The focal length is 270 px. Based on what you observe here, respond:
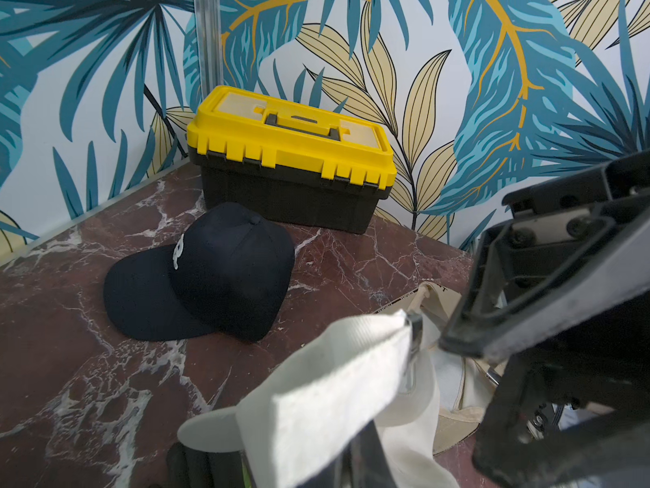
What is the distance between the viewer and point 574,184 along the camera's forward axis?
103 mm

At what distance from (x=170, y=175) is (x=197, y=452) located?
63.6 cm

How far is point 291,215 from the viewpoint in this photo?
559 mm

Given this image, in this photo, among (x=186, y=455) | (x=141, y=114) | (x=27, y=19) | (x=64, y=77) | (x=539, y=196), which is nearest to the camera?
(x=186, y=455)

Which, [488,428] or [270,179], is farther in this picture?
[270,179]

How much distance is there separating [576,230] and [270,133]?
0.435 metres

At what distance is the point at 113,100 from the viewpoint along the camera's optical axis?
502 mm

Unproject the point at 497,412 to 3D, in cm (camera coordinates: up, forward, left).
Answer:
(-5.3, 8.8, -5.9)

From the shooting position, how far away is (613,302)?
6.9 cm

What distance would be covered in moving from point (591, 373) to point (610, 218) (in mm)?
57

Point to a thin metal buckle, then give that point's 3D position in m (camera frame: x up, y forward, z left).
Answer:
(415,342), at (-0.033, 0.094, -0.033)

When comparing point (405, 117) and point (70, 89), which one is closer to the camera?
point (70, 89)

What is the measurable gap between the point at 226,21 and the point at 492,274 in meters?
0.737

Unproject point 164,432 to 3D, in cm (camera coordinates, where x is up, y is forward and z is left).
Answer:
(-18.4, 30.0, 16.6)

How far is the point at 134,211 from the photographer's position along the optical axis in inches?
20.28

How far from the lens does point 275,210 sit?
0.549 meters

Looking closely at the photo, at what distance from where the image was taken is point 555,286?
0.243 ft

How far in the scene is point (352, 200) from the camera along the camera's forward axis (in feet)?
1.739
